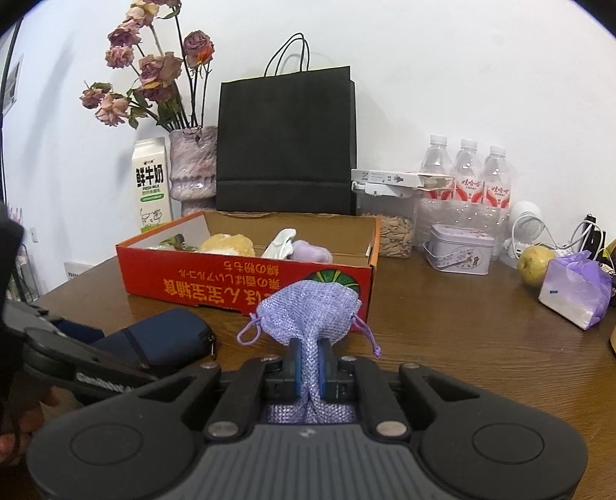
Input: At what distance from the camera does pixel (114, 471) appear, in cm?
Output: Maybe 3.4 centimeters.
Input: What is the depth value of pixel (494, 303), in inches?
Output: Pixel (494, 303) sits about 13.0 inches away.
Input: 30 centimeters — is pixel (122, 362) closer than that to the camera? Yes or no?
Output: Yes.
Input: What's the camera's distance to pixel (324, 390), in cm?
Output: Estimated at 8.9 centimeters.
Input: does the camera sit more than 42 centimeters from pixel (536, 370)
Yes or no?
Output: No.
